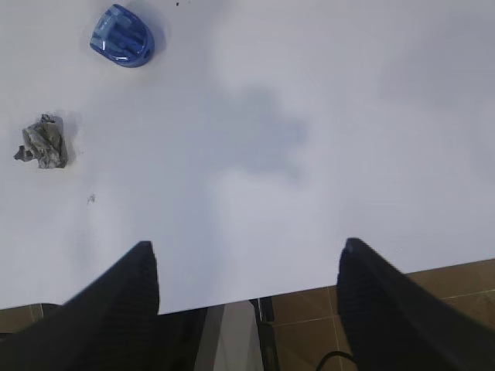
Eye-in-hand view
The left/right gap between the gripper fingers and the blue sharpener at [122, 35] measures 82 mm to the left.
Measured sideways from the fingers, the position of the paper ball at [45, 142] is 138 mm to the left.
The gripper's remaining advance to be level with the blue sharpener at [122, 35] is 184 mm.
